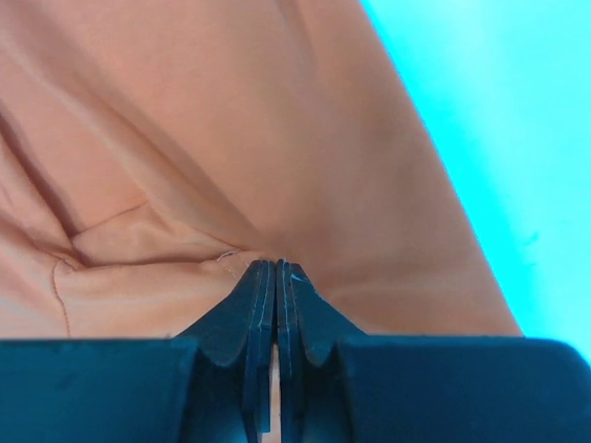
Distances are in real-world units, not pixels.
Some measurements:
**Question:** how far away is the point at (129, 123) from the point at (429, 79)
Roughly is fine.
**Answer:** 108 millimeters

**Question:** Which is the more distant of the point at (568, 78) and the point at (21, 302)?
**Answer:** The point at (21, 302)

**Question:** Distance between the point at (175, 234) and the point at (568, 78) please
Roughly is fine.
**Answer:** 154 millimeters

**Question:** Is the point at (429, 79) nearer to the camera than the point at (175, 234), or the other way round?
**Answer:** The point at (429, 79)

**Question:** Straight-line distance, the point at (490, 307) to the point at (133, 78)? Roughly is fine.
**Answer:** 181 millimeters

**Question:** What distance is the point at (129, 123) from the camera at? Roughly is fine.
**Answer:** 148 millimeters

